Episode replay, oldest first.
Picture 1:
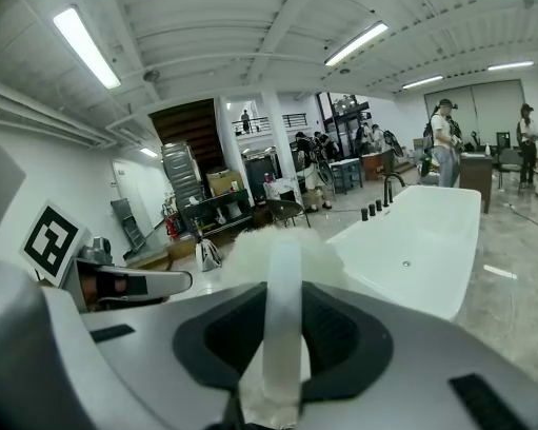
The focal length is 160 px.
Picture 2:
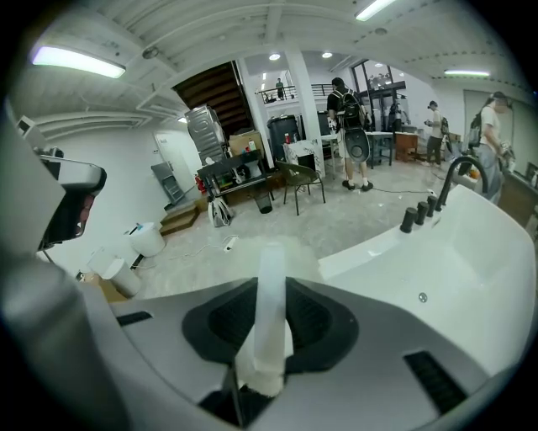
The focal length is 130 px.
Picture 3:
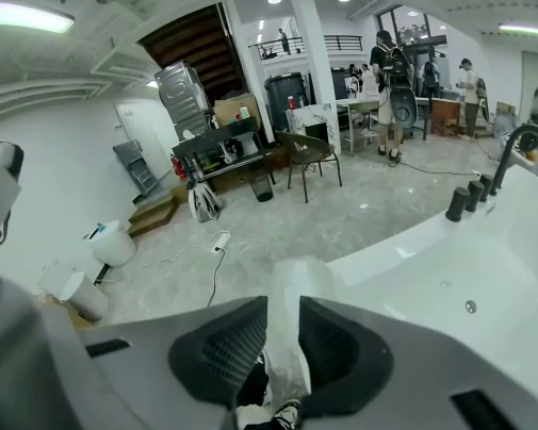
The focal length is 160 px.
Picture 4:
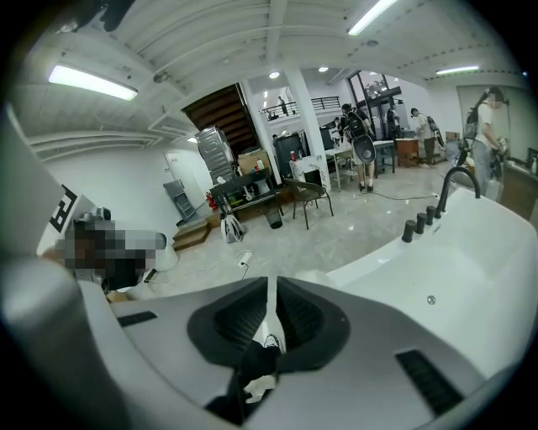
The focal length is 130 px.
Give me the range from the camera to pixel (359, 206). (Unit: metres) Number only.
1.65
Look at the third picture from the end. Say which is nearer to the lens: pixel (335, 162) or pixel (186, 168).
pixel (335, 162)
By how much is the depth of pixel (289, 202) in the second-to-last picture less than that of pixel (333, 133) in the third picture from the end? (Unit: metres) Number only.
0.63
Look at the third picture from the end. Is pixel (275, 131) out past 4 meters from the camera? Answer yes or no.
no
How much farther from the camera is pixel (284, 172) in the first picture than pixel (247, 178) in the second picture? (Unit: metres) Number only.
0.67
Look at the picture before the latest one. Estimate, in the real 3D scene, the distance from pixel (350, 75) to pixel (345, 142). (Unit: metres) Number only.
1.18
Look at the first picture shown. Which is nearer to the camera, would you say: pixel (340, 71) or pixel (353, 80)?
pixel (340, 71)
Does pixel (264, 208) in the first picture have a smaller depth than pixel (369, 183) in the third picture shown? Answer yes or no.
no
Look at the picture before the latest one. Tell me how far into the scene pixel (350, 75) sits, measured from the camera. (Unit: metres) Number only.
1.92
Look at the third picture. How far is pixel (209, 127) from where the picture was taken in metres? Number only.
2.21
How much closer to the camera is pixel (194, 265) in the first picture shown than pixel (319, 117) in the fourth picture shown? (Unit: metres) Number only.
4.11
